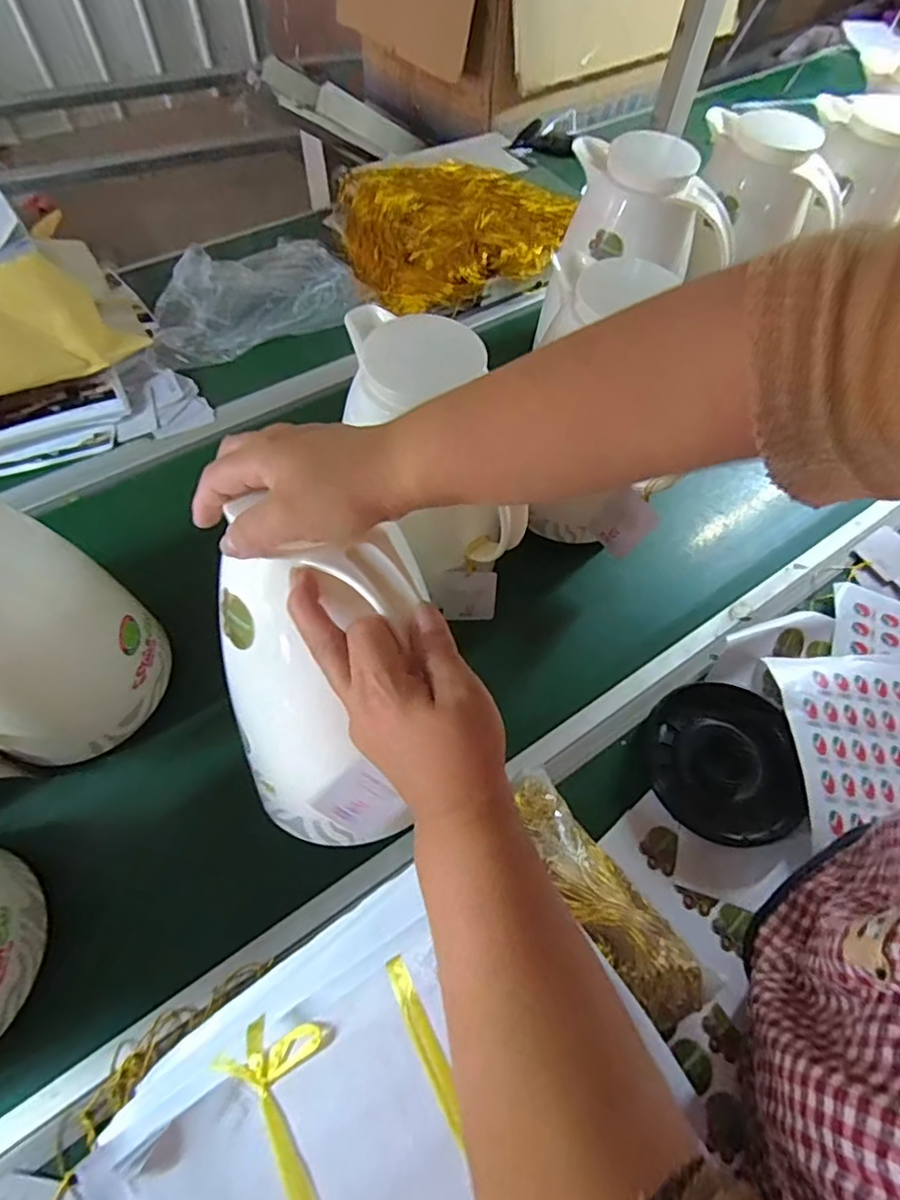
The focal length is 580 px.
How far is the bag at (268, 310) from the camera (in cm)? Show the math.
Edges: (153, 345), (356, 279)
True size ≈ 28.3 cm
Size in the image = √((356 - 153)² + (345 - 279)²) = 213 px
Distance from the camera = focal length × true size / size in the image = 580 × 28.3 / 213 = 77.1 cm
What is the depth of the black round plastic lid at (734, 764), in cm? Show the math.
Edges: (642, 762), (800, 762)
True size ≈ 14.0 cm
Size in the image = 800 - 642 = 158 px
Distance from the camera = focal length × true size / size in the image = 580 × 14.0 / 158 = 51.4 cm
